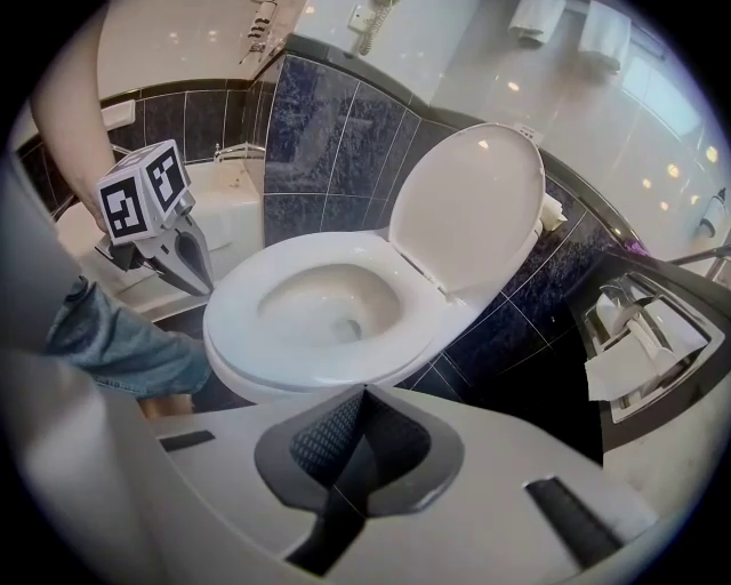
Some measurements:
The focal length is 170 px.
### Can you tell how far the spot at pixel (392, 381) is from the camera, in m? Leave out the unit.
0.251

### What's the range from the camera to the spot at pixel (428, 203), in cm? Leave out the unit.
41.7

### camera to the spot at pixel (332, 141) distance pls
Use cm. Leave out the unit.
43.7

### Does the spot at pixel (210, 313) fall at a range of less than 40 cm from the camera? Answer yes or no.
yes

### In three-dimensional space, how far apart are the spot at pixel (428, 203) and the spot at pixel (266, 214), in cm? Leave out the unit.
51.5

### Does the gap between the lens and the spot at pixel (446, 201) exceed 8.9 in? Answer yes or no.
yes

